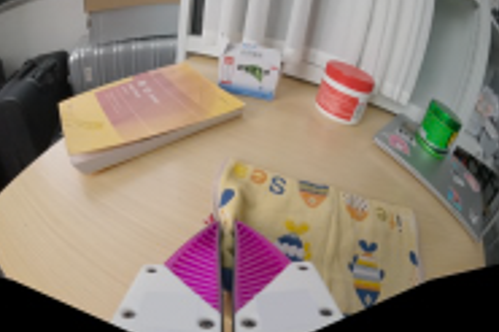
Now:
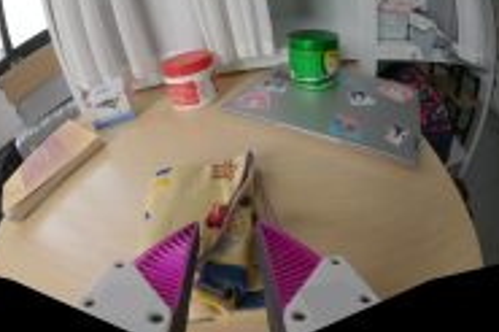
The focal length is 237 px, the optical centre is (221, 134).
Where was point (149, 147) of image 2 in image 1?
[307, 146]
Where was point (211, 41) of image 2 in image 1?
[371, 67]
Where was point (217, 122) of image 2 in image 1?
[367, 149]
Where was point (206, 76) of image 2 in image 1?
[366, 99]
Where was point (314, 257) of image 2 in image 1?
on the gripper
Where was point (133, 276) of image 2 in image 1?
on the gripper
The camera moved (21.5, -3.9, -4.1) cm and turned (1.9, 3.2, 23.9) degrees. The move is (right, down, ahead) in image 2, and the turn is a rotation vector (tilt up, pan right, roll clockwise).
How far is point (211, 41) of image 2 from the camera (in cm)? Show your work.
Match in image 1: (371, 67)
Lens distortion: too large to triangulate
Depth by eye ≈ 43.8 cm
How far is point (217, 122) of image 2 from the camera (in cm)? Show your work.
Match in image 1: (367, 149)
Lens distortion: too large to triangulate
Depth by eye ≈ 37.9 cm
